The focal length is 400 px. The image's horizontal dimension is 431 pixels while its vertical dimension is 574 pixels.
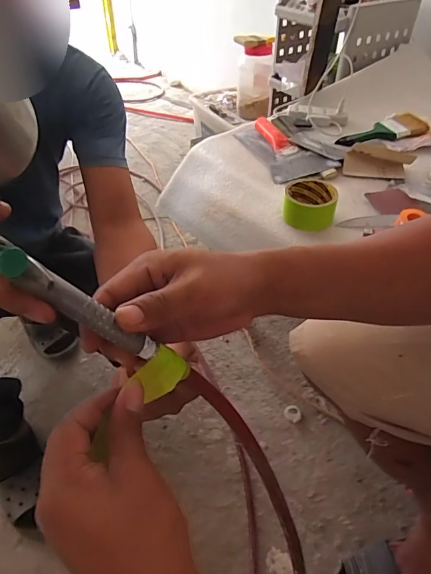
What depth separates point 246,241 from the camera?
2.384ft

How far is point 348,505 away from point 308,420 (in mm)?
193

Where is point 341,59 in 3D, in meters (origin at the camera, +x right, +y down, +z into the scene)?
(0.332, -0.599, 1.046)

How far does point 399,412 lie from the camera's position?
17.55 inches

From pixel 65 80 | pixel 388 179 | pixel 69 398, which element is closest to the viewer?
pixel 65 80

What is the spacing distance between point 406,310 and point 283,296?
0.13 metres

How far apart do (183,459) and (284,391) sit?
0.976ft

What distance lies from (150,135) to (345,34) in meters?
1.29

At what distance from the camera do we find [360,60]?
118.5 centimetres

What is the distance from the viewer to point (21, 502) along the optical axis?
783 millimetres

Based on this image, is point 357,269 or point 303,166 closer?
point 357,269

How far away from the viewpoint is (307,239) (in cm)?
67.6

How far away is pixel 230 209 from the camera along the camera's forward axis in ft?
2.52

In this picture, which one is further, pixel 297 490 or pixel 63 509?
pixel 297 490

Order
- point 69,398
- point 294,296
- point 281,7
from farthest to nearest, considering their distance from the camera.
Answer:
point 281,7 → point 69,398 → point 294,296

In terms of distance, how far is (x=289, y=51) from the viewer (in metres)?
1.39

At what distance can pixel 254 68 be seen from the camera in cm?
159.5

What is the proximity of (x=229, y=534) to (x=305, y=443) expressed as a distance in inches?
10.05

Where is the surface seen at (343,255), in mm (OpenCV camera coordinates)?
(109, -27, 346)

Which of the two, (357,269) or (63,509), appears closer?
(63,509)

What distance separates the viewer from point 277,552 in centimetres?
77.2

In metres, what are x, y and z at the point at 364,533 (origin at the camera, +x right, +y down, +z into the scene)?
(0.288, 0.478, 0.800)

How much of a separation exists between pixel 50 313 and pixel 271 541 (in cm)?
75.6
